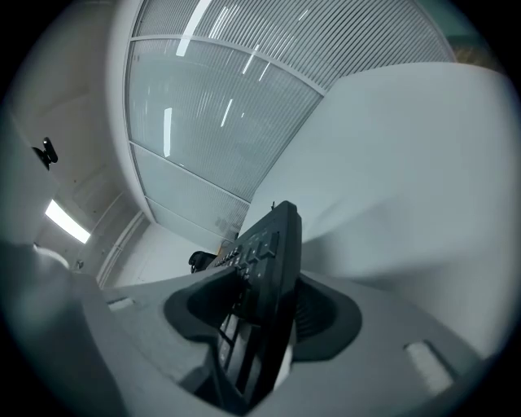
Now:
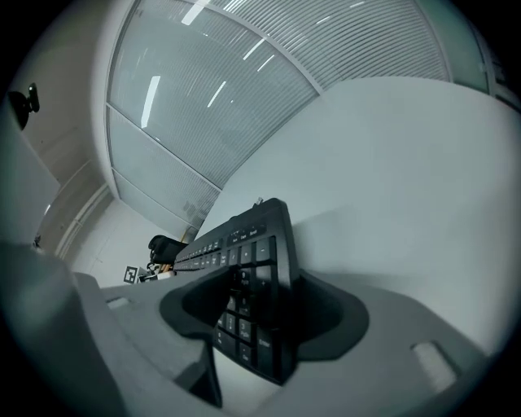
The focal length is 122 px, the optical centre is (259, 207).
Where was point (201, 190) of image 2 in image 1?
[229, 205]
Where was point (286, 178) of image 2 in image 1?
[307, 186]
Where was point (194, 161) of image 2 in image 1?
[219, 180]
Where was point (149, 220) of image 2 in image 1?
[185, 238]
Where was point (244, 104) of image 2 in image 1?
[254, 119]
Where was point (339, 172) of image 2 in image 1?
[351, 176]
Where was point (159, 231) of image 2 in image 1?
[196, 248]
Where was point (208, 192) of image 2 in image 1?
[237, 206]
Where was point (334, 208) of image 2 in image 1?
[349, 209]
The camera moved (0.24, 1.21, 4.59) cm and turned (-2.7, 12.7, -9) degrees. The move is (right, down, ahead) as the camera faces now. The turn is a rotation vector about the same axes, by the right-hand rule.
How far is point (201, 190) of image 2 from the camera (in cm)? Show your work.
In image 1: (229, 205)
Lens distortion: small
Corrected for the turn = (229, 205) rotated by (2.7, -12.7, 9) degrees = (199, 191)
Parallax in x = 199 - 201 = -2 px, too small to triangulate
Depth by eye ~ 124.9 cm
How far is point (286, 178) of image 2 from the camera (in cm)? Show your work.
In image 1: (307, 186)
Lens distortion: small
Corrected for the turn = (307, 186) rotated by (2.7, -12.7, 9) degrees = (281, 187)
Parallax in y = 187 - 178 = 9 px, too small to triangulate
Depth by eye ~ 27.2 cm
